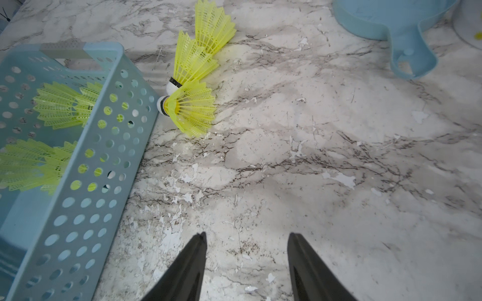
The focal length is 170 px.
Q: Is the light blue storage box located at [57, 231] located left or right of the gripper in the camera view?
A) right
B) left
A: B
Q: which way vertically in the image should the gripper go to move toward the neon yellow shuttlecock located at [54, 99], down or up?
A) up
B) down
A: A
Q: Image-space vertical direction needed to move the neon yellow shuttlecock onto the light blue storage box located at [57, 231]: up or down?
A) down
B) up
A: A
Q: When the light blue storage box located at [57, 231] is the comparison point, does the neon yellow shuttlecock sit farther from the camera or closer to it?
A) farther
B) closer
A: A
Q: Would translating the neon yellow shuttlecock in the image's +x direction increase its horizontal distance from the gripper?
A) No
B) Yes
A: A
